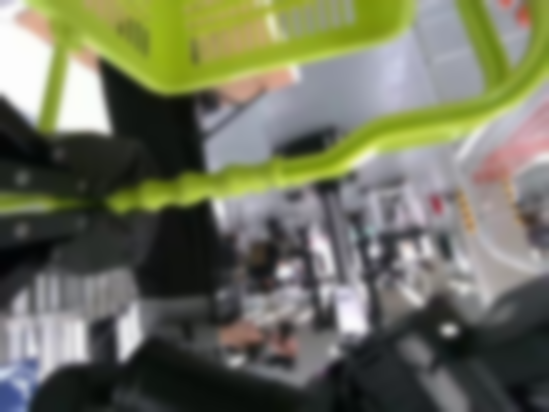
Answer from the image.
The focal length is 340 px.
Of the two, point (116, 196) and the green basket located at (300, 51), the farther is the green basket located at (300, 51).
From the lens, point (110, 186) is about 16 cm away.
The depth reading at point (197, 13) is 33 cm.
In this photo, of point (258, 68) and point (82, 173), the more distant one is point (258, 68).
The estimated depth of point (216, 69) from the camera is 34 cm.
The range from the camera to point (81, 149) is 15 cm.
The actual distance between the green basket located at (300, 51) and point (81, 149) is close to 23 cm.
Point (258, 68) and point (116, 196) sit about 22 cm from each other.
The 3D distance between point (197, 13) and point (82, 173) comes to 25 cm.
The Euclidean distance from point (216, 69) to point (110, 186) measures 21 cm.
